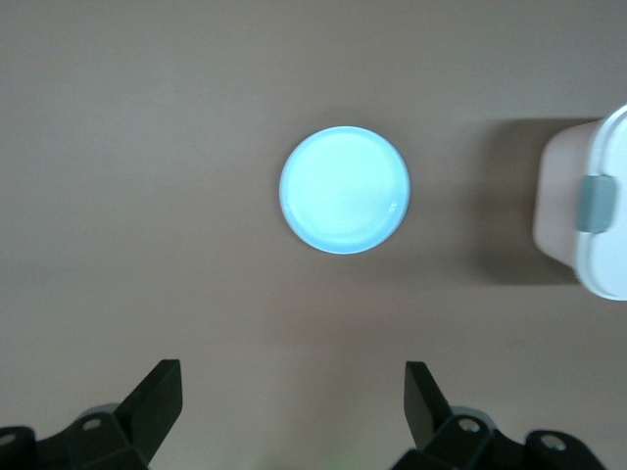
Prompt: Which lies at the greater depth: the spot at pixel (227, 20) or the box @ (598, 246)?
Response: The spot at pixel (227, 20).

